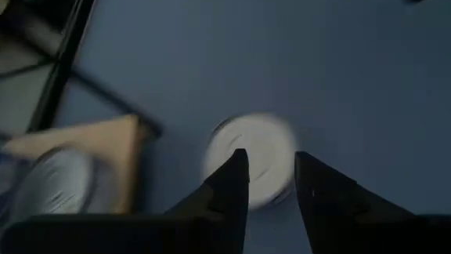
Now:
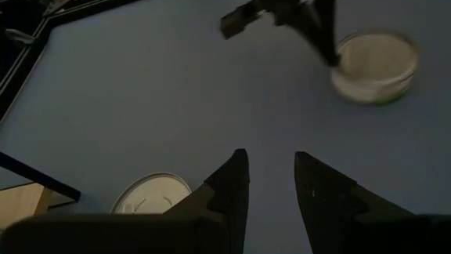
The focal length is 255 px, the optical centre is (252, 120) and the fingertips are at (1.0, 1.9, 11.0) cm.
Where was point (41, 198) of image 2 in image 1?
[136, 133]
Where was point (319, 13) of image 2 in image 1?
out of view
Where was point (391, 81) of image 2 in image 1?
out of view
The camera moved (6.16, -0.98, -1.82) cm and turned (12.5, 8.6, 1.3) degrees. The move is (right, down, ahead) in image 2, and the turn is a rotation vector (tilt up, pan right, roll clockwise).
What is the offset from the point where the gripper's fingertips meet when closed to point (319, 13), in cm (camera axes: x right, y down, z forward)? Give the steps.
Same point in image 1: out of view, so can't triangulate
Estimated depth ~ 24.2 cm
Right of the camera = (x - centre x) * depth / focal length = (319 - 252) * 24.2 / 255 = 6.4 cm
Down from the camera = (y - centre y) * depth / focal length = (13 - 120) * 24.2 / 255 = -10.2 cm
From the fingertips = (right, down, depth) - fingertips = (6.4, -10.2, 24.2) - (1.0, 1.9, 11.0) = (5.4, -12.1, 13.2) cm
Is that point where the fingertips would close? no
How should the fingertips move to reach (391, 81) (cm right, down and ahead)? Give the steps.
Same point in image 1: out of view, so can't triangulate
Estimated depth ~ 25.3 cm
Right of the camera = (x - centre x) * depth / focal length = (391 - 252) * 25.3 / 255 = 13.8 cm
Down from the camera = (y - centre y) * depth / focal length = (81 - 120) * 25.3 / 255 = -3.9 cm
From the fingertips = (right, down, depth) - fingertips = (13.8, -3.9, 25.3) - (1.0, 1.9, 11.0) = (12.8, -5.8, 14.3) cm
Is that point where the fingertips would close? no
